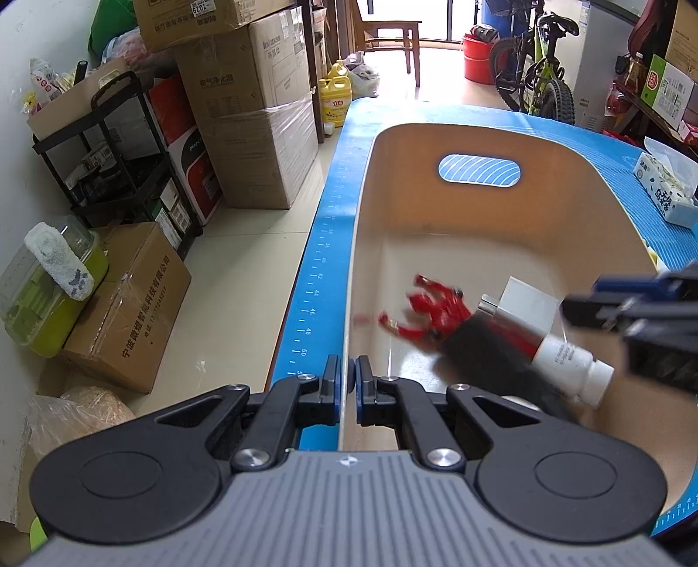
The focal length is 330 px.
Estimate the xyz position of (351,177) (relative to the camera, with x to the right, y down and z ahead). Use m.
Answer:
(0.001, -0.137, 0.394)

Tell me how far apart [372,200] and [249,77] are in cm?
69.7

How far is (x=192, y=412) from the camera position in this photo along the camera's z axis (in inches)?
2.87

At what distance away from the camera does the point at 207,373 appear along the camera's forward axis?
731mm

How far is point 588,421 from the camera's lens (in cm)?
18.7

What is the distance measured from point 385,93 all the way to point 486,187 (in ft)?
5.445

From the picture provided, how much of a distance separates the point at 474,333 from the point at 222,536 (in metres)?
0.215

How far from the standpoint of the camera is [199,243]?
0.997 m

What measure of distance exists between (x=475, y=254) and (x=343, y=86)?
1.269 m

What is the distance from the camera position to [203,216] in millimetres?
1007

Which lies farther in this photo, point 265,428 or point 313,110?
point 313,110

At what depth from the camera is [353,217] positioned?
0.348m

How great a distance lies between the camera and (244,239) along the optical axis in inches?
39.03

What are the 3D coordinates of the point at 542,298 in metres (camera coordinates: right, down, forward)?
(0.160, 0.010, 0.239)

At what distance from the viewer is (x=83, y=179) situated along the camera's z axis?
0.665 metres

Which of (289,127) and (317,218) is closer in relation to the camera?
(317,218)

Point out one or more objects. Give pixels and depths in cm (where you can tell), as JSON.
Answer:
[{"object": "bicycle", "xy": [541, 70], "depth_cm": 74.2}, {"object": "red-and-white bottle", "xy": [562, 356], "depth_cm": 18.6}, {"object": "white charger block", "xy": [529, 302], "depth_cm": 23.8}, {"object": "beige plastic bin", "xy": [480, 139], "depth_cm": 25.2}, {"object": "tissue pack", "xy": [665, 192]}]

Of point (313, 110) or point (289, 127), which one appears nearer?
point (289, 127)
